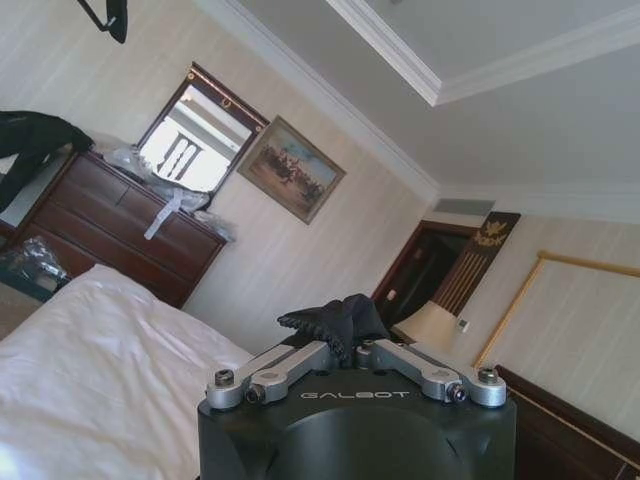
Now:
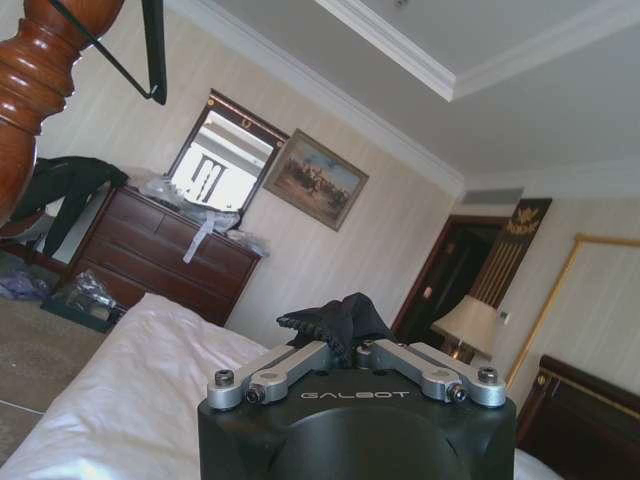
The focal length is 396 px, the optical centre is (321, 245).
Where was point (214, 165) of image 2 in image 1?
[189, 144]
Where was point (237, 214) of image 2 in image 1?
[207, 195]
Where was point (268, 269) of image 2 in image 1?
[233, 255]
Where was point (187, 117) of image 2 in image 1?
[164, 88]
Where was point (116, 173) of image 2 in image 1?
[80, 136]
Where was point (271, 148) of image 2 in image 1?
[249, 132]
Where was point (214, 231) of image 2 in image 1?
[180, 210]
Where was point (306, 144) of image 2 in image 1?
[286, 132]
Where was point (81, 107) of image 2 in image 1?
[49, 60]
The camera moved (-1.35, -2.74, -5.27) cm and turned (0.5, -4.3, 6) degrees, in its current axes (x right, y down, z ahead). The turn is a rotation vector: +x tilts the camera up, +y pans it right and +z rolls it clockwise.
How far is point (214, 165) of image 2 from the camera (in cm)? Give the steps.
Same point in image 1: (189, 144)
Lens distortion: small
Without the rotation = (189, 144) rotated by (-0.5, 4.3, -6) degrees = (212, 162)
Shift in y = 162 − 165 = -3 px, too small to triangulate
Depth ≈ 331.7 cm
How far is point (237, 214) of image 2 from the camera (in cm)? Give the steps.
Same point in image 1: (207, 195)
Lens distortion: small
Without the rotation = (207, 195) rotated by (-0.5, 4.3, -6) degrees = (234, 210)
Shift in y = 210 − 214 = -4 px, too small to triangulate
Depth ≈ 311.1 cm
